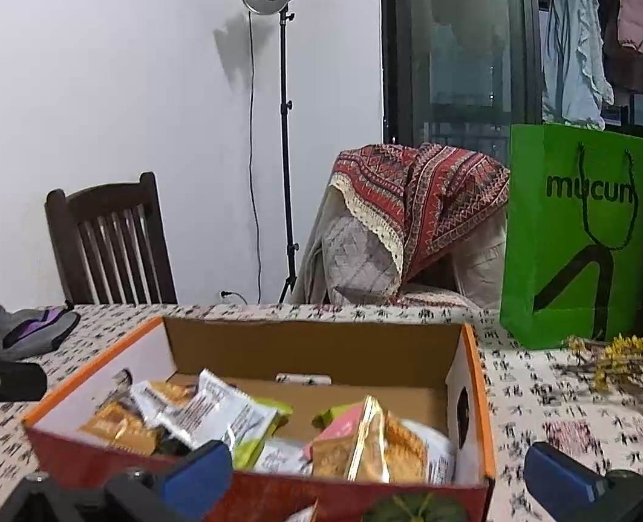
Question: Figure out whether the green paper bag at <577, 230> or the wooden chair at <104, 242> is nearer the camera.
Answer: The green paper bag

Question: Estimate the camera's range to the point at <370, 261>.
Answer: Approximately 1.10 metres

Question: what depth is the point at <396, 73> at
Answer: Approximately 1.84 metres

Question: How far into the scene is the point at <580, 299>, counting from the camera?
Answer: Approximately 0.47 metres

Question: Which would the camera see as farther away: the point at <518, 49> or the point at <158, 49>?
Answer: The point at <518, 49>

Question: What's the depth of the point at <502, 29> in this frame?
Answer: Approximately 1.75 metres

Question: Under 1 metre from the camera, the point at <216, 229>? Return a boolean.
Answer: False

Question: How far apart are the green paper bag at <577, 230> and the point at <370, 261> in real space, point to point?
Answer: Approximately 0.67 metres

